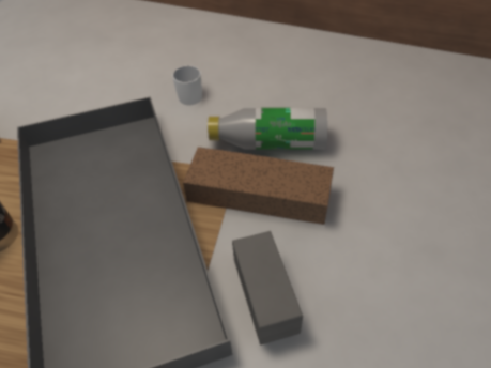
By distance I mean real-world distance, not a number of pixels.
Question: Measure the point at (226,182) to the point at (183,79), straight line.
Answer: 22 centimeters

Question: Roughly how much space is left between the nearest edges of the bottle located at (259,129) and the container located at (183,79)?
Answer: 6 centimeters

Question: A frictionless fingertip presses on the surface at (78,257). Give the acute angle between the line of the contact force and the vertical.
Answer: 0 deg

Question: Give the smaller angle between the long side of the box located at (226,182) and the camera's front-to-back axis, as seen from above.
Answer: 74 deg

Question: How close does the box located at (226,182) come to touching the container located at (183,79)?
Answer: 12 centimeters

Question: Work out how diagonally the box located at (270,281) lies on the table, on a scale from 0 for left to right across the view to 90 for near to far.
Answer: 74 deg

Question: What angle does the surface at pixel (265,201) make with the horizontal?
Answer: 89 deg

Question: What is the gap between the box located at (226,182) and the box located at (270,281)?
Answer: 5 centimeters

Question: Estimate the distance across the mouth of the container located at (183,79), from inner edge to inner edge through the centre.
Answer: 4 centimeters

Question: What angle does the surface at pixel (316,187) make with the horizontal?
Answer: 0 deg

